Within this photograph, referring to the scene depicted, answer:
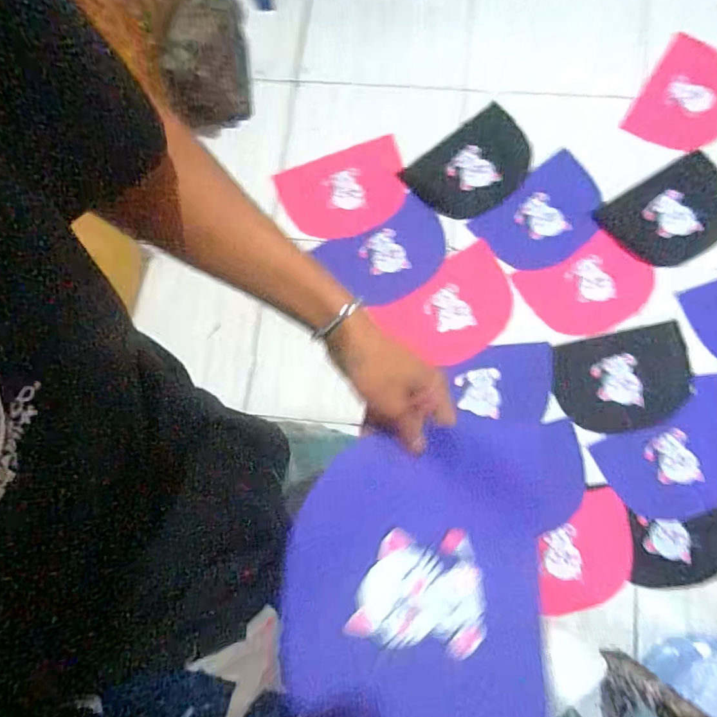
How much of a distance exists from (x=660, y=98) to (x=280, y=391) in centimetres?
114.6

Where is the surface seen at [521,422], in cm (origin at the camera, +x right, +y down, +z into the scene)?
(34.1, 13.5, 99.7)

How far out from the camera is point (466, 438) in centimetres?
100.2

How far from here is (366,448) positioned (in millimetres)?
1020

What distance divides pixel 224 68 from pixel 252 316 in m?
0.52

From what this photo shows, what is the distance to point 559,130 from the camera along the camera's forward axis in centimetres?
117.9

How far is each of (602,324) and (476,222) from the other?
35.6 centimetres

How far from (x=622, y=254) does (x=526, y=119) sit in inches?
15.87

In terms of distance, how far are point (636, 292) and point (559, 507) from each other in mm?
488

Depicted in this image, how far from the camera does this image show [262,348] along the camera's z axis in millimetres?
1168

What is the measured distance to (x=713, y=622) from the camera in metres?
0.82

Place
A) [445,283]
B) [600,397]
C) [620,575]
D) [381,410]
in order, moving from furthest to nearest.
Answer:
[445,283], [600,397], [620,575], [381,410]

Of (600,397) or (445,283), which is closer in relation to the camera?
(600,397)

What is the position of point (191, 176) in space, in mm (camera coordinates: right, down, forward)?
(-108, -117, 342)

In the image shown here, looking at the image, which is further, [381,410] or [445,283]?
[445,283]

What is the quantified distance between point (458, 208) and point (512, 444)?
1.790ft

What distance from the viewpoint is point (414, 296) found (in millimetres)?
1092

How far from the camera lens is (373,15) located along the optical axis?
158.9 cm

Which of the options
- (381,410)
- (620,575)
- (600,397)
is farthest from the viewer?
(600,397)

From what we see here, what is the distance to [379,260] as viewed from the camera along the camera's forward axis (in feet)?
3.69

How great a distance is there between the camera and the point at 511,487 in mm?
964

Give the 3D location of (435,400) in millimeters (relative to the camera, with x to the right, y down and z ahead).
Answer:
(62, 34, 391)
